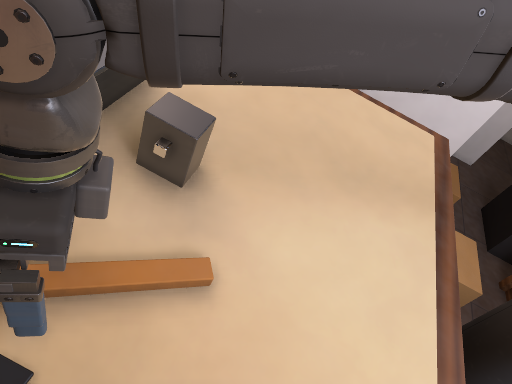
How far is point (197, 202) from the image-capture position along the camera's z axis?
1.623ft

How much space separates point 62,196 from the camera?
0.739 ft

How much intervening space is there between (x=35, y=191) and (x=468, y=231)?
2.229 m

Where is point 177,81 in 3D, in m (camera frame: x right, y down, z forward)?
(-0.036, -0.051, 0.175)

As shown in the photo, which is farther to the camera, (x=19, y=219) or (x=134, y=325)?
(x=134, y=325)

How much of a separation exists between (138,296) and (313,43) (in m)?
0.315

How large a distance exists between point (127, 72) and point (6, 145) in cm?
7.7

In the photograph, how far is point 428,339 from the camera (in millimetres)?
483

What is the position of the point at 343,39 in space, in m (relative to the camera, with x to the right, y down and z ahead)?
(0.039, -0.067, 0.168)

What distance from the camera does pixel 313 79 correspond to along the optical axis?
18.3cm

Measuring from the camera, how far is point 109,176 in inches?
10.10

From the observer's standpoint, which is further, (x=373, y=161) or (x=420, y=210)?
(x=373, y=161)

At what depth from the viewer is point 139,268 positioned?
390 millimetres

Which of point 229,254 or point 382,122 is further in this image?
point 382,122

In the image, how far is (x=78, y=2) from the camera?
0.142 meters

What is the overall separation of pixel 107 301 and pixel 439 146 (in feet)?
2.565

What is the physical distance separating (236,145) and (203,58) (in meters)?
0.430

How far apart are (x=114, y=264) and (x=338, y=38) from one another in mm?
315

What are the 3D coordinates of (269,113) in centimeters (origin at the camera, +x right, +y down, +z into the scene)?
(2.5, -14.3, 68.8)

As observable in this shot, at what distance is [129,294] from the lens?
386 millimetres

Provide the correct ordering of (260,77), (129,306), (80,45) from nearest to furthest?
(80,45) < (260,77) < (129,306)

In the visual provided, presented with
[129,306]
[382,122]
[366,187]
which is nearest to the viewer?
[129,306]

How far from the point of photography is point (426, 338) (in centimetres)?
48.3
